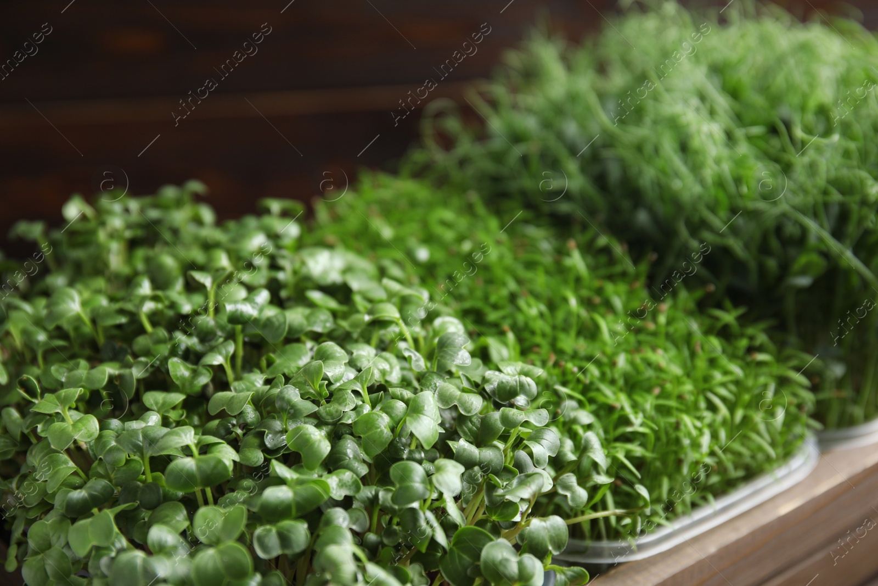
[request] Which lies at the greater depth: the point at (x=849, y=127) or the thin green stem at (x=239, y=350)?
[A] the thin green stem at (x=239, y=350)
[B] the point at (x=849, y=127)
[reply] B
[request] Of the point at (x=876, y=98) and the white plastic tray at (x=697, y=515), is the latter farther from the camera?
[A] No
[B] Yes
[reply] A
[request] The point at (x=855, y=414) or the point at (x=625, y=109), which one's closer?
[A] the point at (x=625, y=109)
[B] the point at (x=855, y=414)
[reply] B
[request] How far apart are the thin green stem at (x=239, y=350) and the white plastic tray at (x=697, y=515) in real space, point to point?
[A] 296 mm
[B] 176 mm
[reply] B
